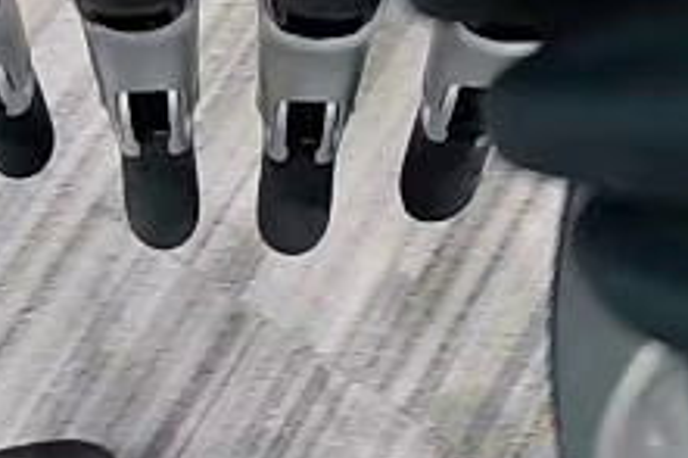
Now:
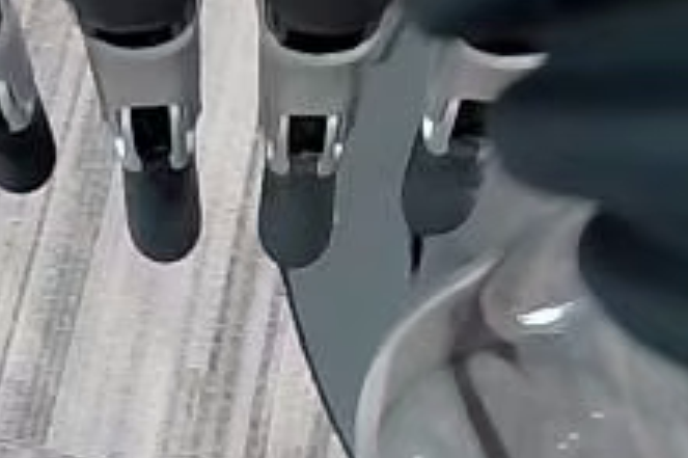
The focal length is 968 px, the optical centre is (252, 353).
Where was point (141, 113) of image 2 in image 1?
on the gripper
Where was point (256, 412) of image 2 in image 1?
[450, 337]
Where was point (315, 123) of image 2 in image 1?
on the gripper
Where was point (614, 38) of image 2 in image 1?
on the gripper
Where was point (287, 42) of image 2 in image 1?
on the gripper
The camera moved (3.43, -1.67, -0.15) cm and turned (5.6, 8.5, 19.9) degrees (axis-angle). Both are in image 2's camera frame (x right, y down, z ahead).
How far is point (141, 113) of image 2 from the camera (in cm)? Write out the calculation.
Match in image 1: it moves with the camera, so can't triangulate
Depth by eye ≈ 15.6 cm
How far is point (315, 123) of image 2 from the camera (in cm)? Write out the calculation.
Match in image 1: it moves with the camera, so can't triangulate
Depth by eye ≈ 14.1 cm
